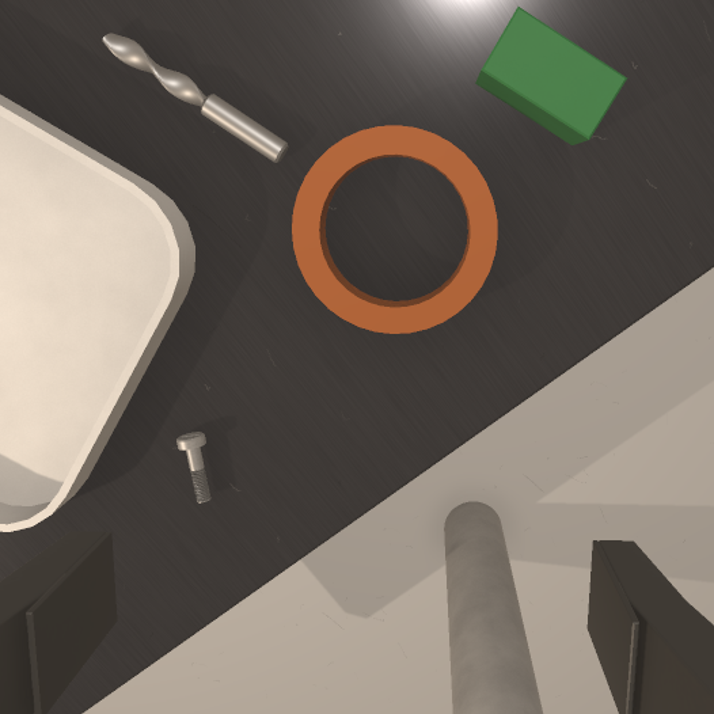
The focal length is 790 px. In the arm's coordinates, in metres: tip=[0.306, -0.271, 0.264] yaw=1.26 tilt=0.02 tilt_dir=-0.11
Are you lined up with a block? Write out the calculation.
Block: at (550, 79)
Going straight down, the gripper lands at: (408, 294)
Error right in the picture ≈ 0.065 m
Error up in the picture ≈ 0.106 m
Picture right, in the arm's axes = (cos(yaw), sin(yaw)) = (cos(1.26), sin(1.26)) = (0.306, 0.952)
Picture up, in the arm's axes = (-sin(yaw), cos(yaw)) = (-0.952, 0.306)
Move = error right × picture right + error up × picture up = 0.065 × (0.306, 0.952) + 0.106 × (-0.952, 0.306) = (-0.081, 0.094) m
New position = tip + move = (0.306, -0.271) + (-0.081, 0.094) = (0.225, -0.177) m
Distance to move = √((-0.081)² + 0.094²) = 0.124 m
Lined up (within 0.02 m)? 0.124 ≥ 0.02, so no
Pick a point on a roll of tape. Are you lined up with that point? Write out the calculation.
Roll of tape: at (325, 265)
Going straight down, the gripper lands at: (408, 294)
Error right in the picture ≈ -0.042 m
Error up in the picture ≈ 0.017 m
Picture right, in the arm's axes = (cos(yaw), sin(yaw)) = (cos(1.26), sin(1.26)) = (0.306, 0.952)
Picture up, in the arm's axes = (-sin(yaw), cos(yaw)) = (-0.952, 0.306)
Move = error right × picture right + error up × picture up = -0.042 × (0.306, 0.952) + 0.017 × (-0.952, 0.306) = (-0.029, -0.035) m
New position = tip + move = (0.306, -0.271) + (-0.029, -0.035) = (0.277, -0.306) m
Distance to move = √((-0.029)² + (-0.035)²) = 0.045 m
Lined up (within 0.02 m)? 0.045 ≥ 0.02, so no
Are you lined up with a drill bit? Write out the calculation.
Drill bit: at (196, 97)
Going straight down, the gripper lands at: (408, 294)
Error right in the picture ≈ -0.107 m
Error up in the picture ≈ 0.098 m
Picture right, in the arm's axes = (cos(yaw), sin(yaw)) = (cos(1.26), sin(1.26)) = (0.306, 0.952)
Picture up, in the arm's axes = (-sin(yaw), cos(yaw)) = (-0.952, 0.306)
Move = error right × picture right + error up × picture up = -0.107 × (0.306, 0.952) + 0.098 × (-0.952, 0.306) = (-0.126, -0.072) m
New position = tip + move = (0.306, -0.271) + (-0.126, -0.072) = (0.180, -0.343) m
Distance to move = √((-0.126)² + (-0.072)²) = 0.145 m
Lined up (within 0.02 m)? 0.145 ≥ 0.02, so no
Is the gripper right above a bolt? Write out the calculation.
Bolt: at (196, 462)
Going straight down, the gripper lands at: (408, 294)
Error right in the picture ≈ -0.115 m
Error up in the picture ≈ -0.094 m
Picture right, in the arm's axes = (cos(yaw), sin(yaw)) = (cos(1.26), sin(1.26)) = (0.306, 0.952)
Picture up, in the arm's axes = (-sin(yaw), cos(yaw)) = (-0.952, 0.306)
Move = error right × picture right + error up × picture up = -0.115 × (0.306, 0.952) + (-0.094) × (-0.952, 0.306) = (0.054, -0.138) m
New position = tip + move = (0.306, -0.271) + (0.054, -0.138) = (0.360, -0.409) m
Distance to move = √(0.054² + (-0.138)²) = 0.148 m
Lined up (within 0.02 m)? 0.148 ≥ 0.02, so no
